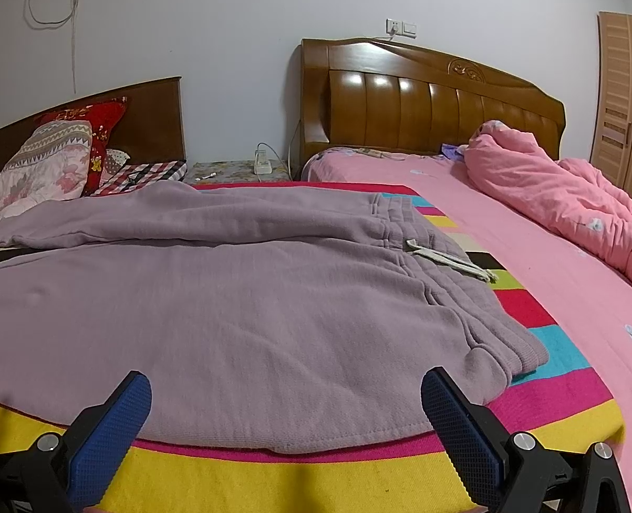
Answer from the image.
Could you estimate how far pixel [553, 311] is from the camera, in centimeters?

It's about 44.3 cm away.

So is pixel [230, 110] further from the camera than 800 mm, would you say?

Yep

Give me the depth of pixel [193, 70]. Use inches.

Close to 55.2 in.

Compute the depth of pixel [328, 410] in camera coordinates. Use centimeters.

Estimated at 18.6 cm.

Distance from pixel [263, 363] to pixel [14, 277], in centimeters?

Just about 37.1 cm.

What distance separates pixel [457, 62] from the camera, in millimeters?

I'd estimate 1480 mm.

